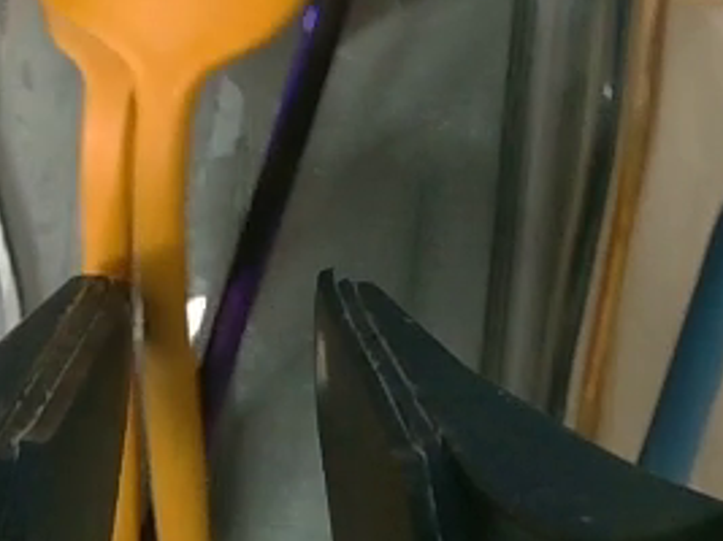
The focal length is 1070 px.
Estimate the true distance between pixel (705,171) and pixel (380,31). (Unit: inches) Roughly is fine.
I get 2 inches.
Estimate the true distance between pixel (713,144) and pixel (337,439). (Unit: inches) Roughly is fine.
I get 3 inches.
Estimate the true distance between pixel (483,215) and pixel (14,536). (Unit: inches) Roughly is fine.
I get 5 inches.
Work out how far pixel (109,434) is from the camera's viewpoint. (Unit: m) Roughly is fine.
Close to 0.14 metres.
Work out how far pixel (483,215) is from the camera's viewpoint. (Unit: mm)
Looks like 190 millimetres.
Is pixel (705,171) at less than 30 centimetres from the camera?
Yes.
